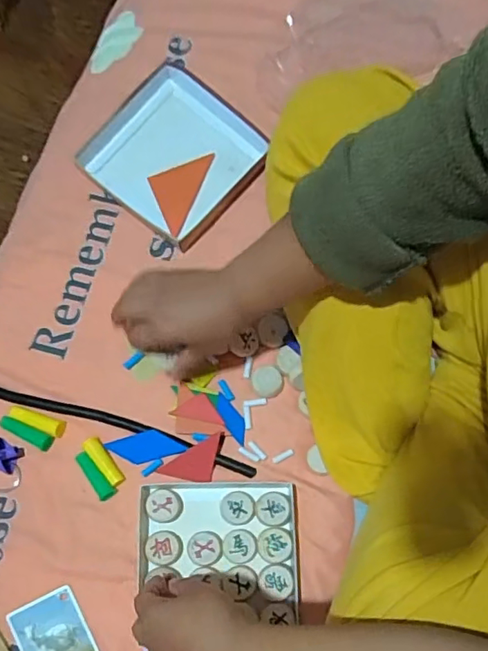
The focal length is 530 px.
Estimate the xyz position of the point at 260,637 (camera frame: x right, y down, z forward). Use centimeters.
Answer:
(1.1, 20.8, 31.2)

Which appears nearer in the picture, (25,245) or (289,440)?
(289,440)

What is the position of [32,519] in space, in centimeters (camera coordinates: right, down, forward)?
(-22.6, 21.1, 53.9)

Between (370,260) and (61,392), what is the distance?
14.67 inches

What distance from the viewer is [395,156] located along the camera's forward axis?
382mm

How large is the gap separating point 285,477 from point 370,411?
128mm

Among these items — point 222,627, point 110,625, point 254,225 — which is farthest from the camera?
point 254,225

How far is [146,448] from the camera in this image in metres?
0.567

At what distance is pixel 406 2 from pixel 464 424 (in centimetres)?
57.7

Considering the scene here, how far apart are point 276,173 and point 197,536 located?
1.182 ft

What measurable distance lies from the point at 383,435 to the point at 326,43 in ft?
1.678

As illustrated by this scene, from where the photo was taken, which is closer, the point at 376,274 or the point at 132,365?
the point at 376,274

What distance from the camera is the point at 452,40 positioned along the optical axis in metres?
0.757

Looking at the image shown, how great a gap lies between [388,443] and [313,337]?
5.05 inches

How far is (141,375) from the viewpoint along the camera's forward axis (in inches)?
23.87

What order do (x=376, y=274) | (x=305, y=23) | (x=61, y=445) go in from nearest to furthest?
(x=376, y=274) → (x=61, y=445) → (x=305, y=23)

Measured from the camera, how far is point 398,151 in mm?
381

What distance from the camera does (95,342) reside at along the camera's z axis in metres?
0.623

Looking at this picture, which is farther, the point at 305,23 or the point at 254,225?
the point at 305,23

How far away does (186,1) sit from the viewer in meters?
0.806

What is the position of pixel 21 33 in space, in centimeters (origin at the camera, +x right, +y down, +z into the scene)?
(-50.7, -63.3, 144.2)

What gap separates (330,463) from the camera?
522 millimetres

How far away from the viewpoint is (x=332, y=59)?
744 millimetres
